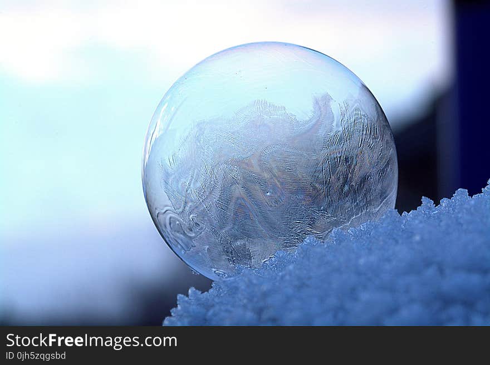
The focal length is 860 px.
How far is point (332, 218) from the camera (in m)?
0.149
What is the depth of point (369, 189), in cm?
15.2
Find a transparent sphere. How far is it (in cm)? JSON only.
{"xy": [265, 156], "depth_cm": 14.7}
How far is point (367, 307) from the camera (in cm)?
11.6
